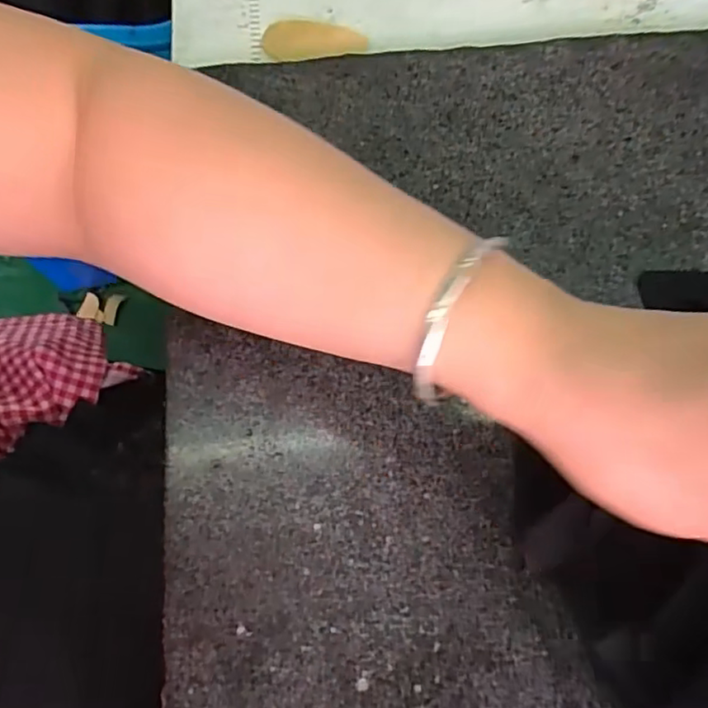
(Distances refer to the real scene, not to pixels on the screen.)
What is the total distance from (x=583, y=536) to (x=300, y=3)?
0.367 meters

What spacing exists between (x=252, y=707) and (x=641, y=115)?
1.236 ft

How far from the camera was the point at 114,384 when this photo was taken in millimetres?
406

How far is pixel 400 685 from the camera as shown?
0.266 meters

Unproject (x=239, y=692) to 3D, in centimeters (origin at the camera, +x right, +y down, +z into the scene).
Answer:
(-4.9, 14.5, 26.1)

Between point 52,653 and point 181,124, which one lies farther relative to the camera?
point 52,653

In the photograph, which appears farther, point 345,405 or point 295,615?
point 345,405

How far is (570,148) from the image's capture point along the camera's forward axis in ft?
1.165

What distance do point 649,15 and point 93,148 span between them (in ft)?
1.285

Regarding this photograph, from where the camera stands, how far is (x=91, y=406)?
0.389m

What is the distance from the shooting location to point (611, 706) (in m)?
0.269

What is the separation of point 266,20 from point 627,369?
0.339 m

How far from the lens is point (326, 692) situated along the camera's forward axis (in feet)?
0.862

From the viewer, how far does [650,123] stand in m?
0.365

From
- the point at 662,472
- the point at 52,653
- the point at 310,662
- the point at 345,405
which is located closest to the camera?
the point at 662,472

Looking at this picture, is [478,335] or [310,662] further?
[310,662]

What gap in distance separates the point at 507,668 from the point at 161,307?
3.100ft

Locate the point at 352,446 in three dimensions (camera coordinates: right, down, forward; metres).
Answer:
(-0.001, 0.044, 0.296)

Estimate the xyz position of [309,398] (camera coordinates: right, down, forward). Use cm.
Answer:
(-2.3, 2.2, 30.1)

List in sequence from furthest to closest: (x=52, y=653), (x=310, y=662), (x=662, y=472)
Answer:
(x=52, y=653) > (x=310, y=662) > (x=662, y=472)

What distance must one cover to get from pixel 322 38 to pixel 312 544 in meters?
0.297

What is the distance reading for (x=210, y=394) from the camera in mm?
298

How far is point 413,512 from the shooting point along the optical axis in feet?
0.945
